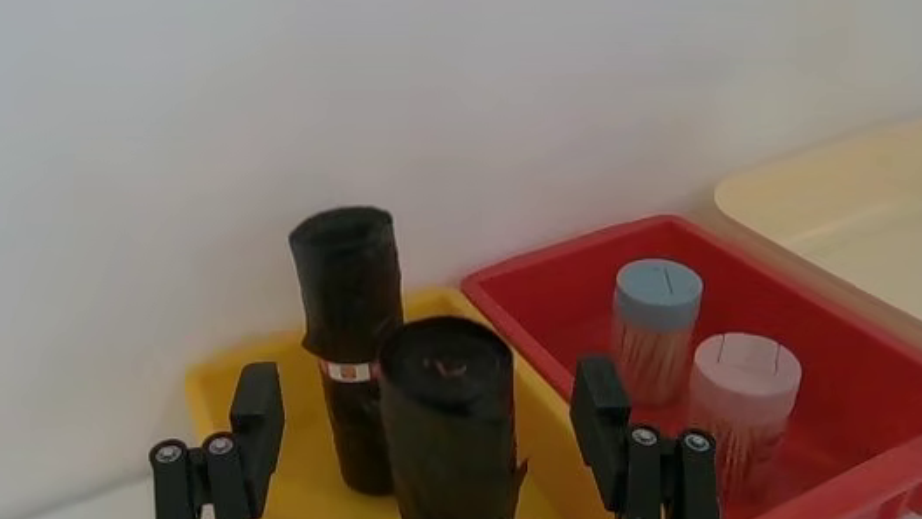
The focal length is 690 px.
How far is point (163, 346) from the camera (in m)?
0.384
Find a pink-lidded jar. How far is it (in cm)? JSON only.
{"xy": [744, 373], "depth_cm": 33.4}
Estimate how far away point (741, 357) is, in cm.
34.4
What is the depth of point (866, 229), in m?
0.580
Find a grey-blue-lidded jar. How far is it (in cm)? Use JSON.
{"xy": [659, 294], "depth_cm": 40.1}
